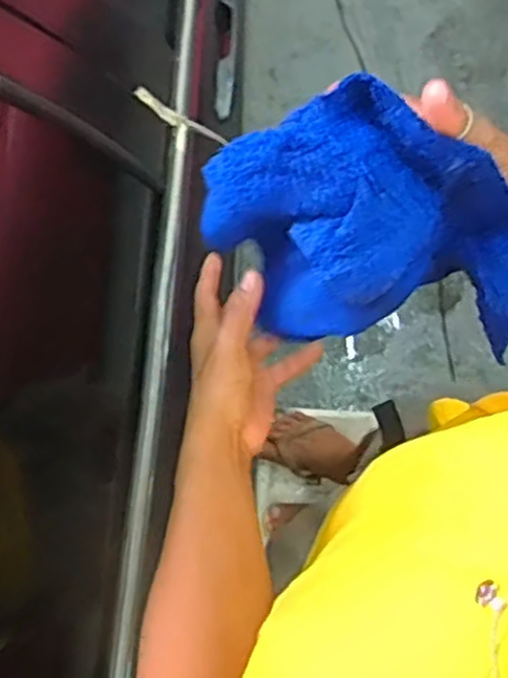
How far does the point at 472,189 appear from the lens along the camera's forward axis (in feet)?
1.471

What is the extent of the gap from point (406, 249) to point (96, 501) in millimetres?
715

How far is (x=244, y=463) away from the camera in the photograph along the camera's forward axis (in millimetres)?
562

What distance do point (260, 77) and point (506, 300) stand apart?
5.785ft

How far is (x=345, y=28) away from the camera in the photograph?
2.113 m

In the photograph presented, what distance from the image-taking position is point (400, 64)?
7.053 ft

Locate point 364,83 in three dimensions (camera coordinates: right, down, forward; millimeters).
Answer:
(63, -145, 418)

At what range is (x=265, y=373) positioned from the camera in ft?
2.075

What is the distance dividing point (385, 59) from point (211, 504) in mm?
1892

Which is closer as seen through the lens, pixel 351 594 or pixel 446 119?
pixel 351 594

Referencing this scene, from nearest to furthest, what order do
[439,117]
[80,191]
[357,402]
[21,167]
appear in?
[439,117] < [21,167] < [80,191] < [357,402]

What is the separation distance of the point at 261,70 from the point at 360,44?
0.300 metres

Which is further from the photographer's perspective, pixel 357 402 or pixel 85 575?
pixel 357 402

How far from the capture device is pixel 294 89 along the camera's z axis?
203.6 centimetres

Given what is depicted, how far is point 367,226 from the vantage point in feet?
1.423

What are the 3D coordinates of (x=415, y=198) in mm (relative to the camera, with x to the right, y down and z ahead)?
(94, -82, 437)

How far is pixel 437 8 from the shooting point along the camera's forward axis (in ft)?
7.010

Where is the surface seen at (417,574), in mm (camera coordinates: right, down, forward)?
(68, 99, 327)

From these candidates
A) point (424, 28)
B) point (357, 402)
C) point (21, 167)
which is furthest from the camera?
point (424, 28)

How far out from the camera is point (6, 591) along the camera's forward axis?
848 millimetres

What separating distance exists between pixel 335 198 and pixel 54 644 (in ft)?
2.256

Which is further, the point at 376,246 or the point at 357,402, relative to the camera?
the point at 357,402

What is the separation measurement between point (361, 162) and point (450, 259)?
0.389 feet
